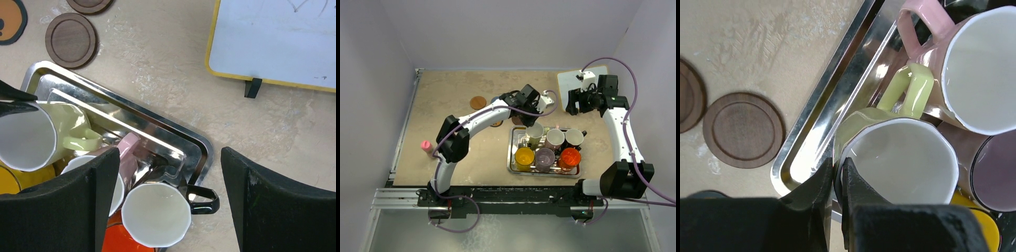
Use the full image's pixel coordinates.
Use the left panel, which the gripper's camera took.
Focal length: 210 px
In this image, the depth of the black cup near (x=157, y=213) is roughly 256 millimeters.
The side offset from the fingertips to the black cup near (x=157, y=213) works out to 16 millimeters left.
